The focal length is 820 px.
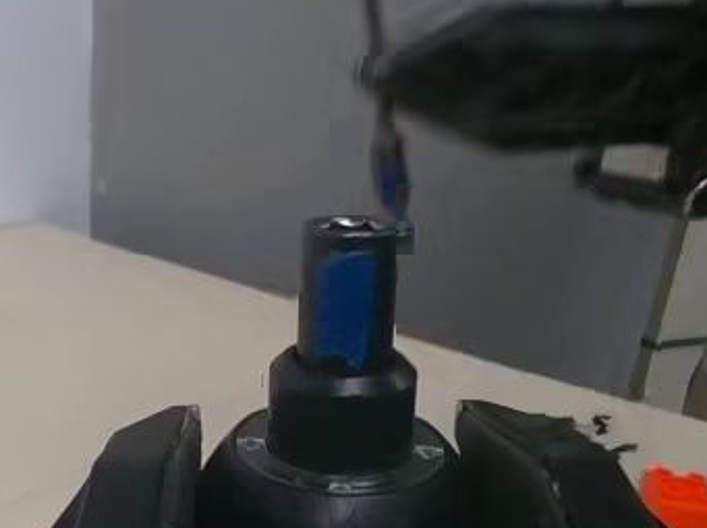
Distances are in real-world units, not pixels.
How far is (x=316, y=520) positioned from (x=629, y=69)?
12.6 centimetres

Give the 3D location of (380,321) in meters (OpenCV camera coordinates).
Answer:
(0.003, 0.006, 0.083)

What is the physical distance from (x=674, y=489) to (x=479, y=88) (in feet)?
1.135

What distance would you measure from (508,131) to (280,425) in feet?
0.352

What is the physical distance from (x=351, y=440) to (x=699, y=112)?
13.2 cm

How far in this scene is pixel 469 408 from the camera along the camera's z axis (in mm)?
93

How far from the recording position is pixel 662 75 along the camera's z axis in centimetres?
17.7

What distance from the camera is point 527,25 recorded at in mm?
162

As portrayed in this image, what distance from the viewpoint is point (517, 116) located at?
168mm

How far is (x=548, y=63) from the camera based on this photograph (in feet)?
0.541

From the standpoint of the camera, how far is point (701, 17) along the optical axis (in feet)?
0.569

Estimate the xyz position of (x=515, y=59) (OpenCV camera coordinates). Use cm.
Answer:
(3.0, -3.8, 16.3)

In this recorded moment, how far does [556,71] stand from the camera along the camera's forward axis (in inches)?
6.54

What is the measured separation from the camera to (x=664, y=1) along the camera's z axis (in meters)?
0.176

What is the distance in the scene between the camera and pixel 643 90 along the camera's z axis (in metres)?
0.177

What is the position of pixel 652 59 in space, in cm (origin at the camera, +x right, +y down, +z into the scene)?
(5.9, -4.0, 17.4)
